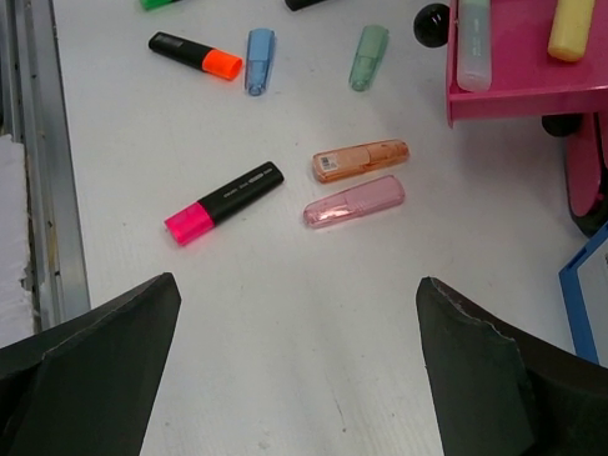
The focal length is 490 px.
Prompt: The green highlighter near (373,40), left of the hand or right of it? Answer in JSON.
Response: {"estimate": "right"}

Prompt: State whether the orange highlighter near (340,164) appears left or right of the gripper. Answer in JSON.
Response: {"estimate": "right"}

